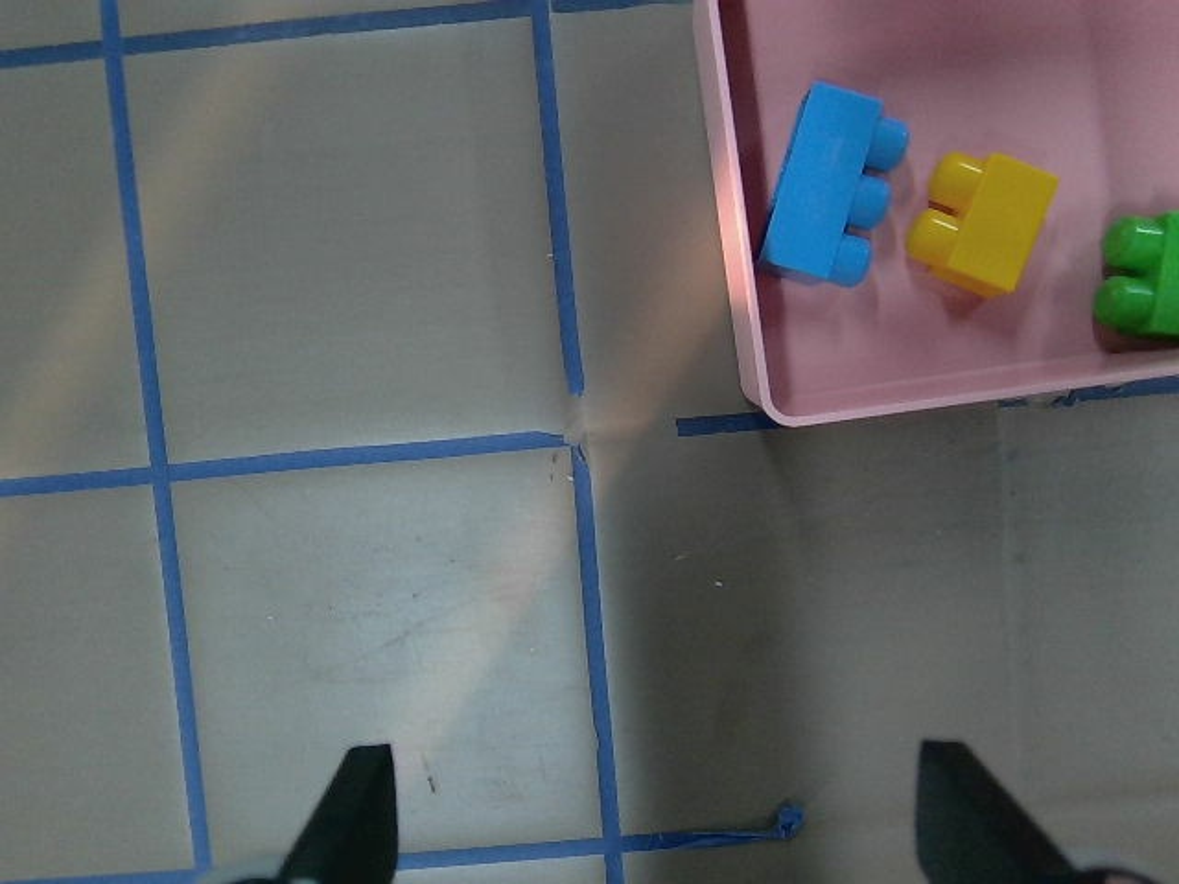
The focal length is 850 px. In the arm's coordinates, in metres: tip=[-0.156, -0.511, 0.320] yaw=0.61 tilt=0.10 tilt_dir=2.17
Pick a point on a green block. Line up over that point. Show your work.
Green block: at (1135, 302)
Going straight down, the gripper lands at: (621, 539)
Error right in the image ≈ 0.274 m
Error up in the image ≈ 0.125 m
Image right, in the arm's axes = (cos(yaw), sin(yaw)) = (cos(0.61), sin(0.61)) = (0.820, 0.573)
Image up, in the arm's axes = (-sin(yaw), cos(yaw)) = (-0.573, 0.820)
Move = error right * image right + error up * image up = 0.274 * (0.820, 0.573) + 0.125 * (-0.573, 0.820) = (0.153, 0.260) m
Target = tip + move = (-0.156, -0.511) + (0.153, 0.260) = (-0.003, -0.251) m
Distance to move = sqrt(0.153^2 + 0.260^2) = 0.302 m
Lined up already (within 0.02 m)? 0.302 >= 0.02, so no
